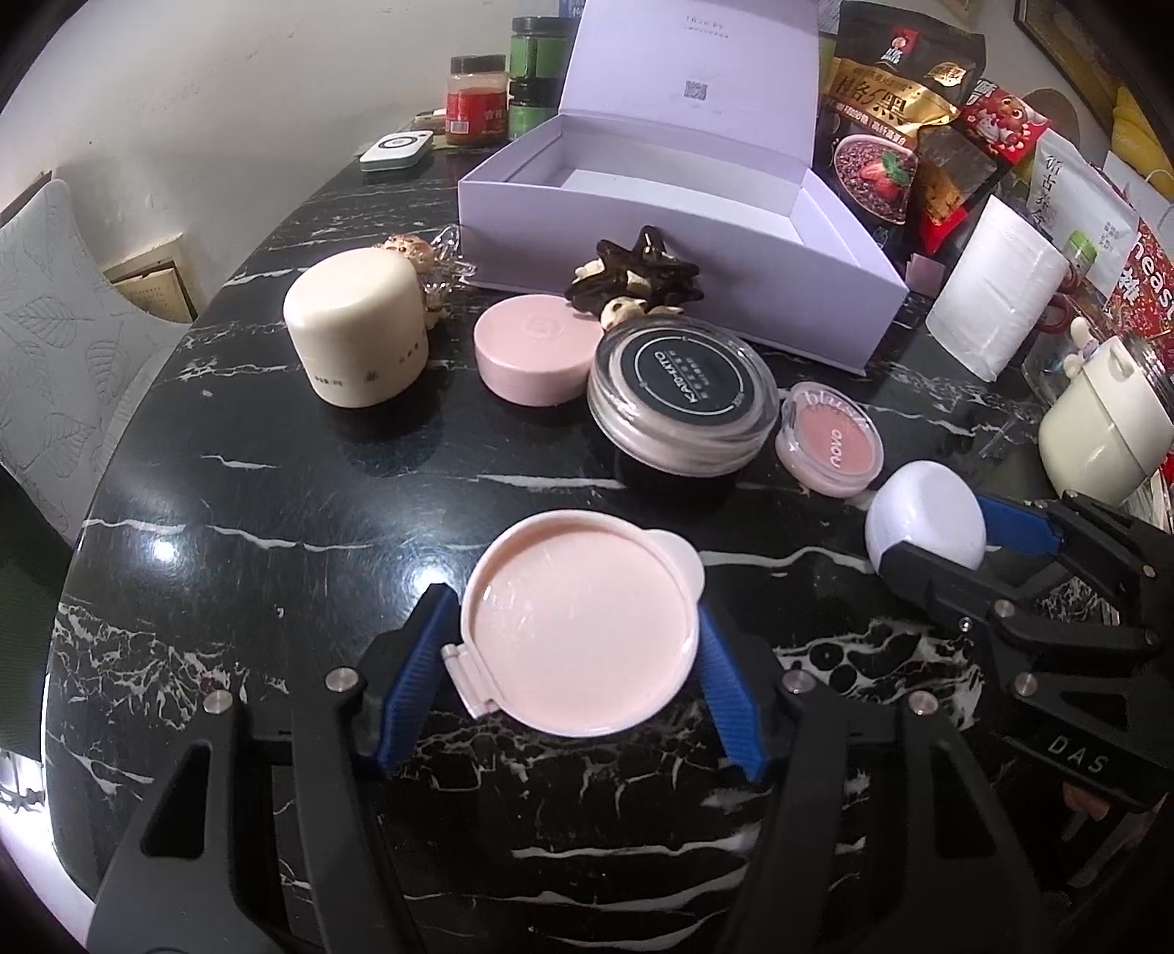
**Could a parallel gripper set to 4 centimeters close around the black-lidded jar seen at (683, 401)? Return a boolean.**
false

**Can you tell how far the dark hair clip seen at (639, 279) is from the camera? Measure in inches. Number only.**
6.7

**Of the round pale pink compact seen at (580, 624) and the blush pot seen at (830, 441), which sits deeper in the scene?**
blush pot

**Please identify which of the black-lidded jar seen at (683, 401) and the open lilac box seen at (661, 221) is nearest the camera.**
black-lidded jar

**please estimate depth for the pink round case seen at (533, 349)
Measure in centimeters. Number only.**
15.9

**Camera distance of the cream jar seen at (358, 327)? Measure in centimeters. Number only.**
13.4

